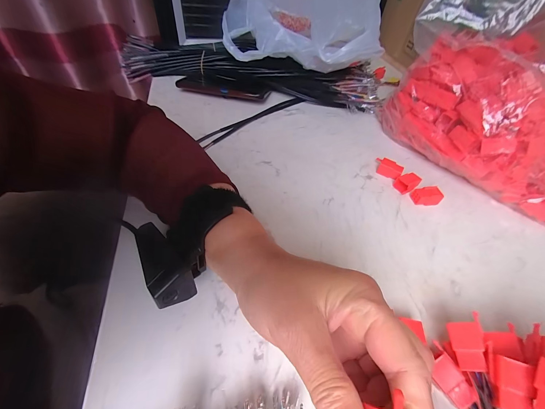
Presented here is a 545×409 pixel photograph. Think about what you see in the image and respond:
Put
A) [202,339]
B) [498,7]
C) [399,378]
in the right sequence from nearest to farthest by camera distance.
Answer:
[399,378] → [202,339] → [498,7]

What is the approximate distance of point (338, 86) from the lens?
1.542 ft

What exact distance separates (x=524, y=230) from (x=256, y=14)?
0.529 meters

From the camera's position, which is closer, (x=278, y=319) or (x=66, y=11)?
(x=278, y=319)

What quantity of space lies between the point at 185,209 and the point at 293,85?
366 mm

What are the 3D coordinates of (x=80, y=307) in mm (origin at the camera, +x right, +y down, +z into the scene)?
(-278, 148, 361)

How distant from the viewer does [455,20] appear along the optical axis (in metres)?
0.331

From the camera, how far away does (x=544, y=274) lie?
0.850 ft

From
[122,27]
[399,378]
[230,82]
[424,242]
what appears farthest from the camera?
[122,27]

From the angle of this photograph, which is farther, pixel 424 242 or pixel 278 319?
pixel 424 242

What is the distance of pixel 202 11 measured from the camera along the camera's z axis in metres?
0.529

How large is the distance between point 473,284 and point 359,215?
125mm

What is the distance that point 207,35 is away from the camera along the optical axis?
22.48 inches

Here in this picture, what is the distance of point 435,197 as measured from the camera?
303mm

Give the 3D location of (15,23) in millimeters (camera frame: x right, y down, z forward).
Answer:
(-635, -446, 616)

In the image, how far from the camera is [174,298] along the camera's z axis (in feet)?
0.587

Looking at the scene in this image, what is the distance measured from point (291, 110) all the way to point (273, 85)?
0.219 ft

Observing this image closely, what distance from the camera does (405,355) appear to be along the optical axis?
114 mm

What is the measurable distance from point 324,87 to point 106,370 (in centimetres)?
49.7

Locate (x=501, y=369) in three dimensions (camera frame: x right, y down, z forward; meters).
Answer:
(0.146, 0.105, 0.159)

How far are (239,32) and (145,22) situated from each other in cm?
30.0

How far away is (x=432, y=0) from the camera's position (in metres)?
0.337

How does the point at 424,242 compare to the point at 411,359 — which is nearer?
the point at 411,359
